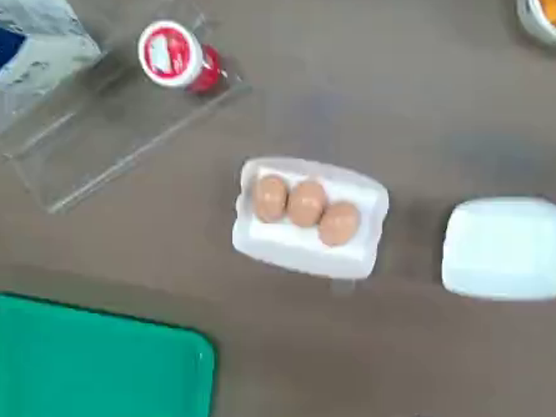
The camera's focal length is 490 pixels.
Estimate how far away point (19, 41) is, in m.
0.376
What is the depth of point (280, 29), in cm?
53.5
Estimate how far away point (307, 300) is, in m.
0.626
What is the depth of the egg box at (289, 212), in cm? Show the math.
Actual span ~ 17.8 cm
Opposite edges: (236, 202), (382, 232)
Span in the image = sqrt((382 - 236)**2 + (232 - 202)**2) = 149 px
Distance = focal length * actual span / span in the image = 490 * 17.8 / 149 = 58.5 cm
